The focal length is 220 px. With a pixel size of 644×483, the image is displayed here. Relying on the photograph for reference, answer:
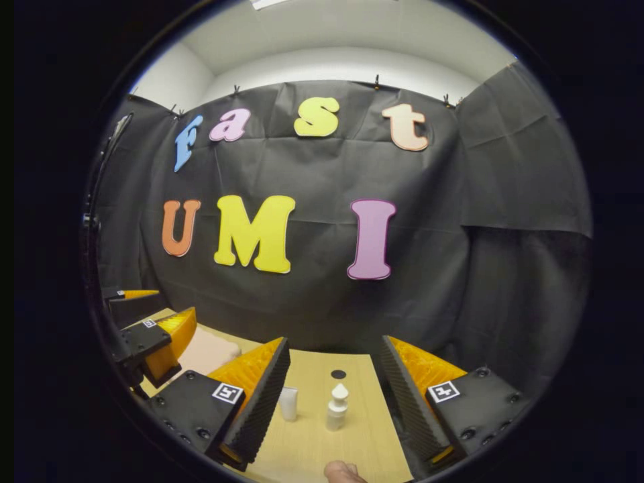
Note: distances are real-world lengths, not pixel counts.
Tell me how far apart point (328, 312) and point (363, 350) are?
0.829 ft

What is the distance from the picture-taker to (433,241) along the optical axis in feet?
2.57

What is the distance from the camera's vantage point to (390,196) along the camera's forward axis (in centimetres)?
76.7

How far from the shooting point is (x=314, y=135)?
80.4 cm

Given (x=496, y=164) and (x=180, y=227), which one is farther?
(x=180, y=227)

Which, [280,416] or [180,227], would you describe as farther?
[180,227]

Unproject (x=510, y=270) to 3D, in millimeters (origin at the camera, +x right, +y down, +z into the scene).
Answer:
(685, 98, 579)

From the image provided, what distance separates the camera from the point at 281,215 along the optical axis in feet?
2.63

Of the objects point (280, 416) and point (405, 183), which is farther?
point (405, 183)

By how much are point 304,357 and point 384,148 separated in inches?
39.51

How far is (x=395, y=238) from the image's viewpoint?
0.77 meters

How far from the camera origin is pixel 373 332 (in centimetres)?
79.1

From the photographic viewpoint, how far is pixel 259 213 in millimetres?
806

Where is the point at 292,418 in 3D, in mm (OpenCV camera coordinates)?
(-94, 533, 399)

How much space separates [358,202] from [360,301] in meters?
0.42

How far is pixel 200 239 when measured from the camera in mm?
861

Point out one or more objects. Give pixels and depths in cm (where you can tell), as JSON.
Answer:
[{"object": "suitcase", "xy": [201, 352]}, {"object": "white pump bottle", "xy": [337, 406], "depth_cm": 34.8}, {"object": "white tube", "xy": [288, 404], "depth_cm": 37.6}]

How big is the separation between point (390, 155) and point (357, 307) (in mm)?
684
